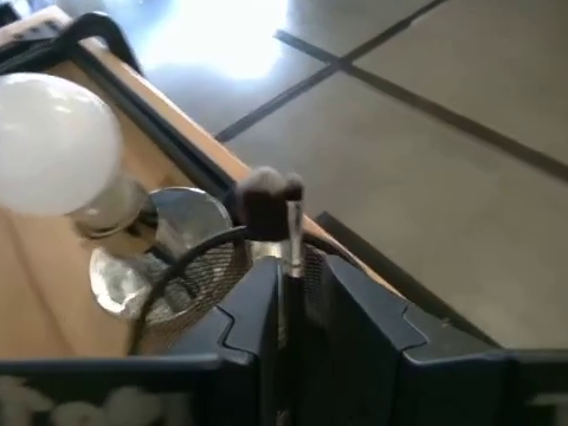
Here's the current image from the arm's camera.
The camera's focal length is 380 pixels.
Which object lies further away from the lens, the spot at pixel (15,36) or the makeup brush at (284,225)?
The spot at pixel (15,36), by depth.
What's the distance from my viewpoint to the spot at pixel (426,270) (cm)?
It's 116.8 centimeters away.
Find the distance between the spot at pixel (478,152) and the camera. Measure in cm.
Its depth is about 141.4 centimeters.
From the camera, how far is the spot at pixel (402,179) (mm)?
Close to 1380 millimeters.
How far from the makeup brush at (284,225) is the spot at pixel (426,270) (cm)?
They're about 112.8 centimeters apart.
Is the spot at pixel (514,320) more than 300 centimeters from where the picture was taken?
no
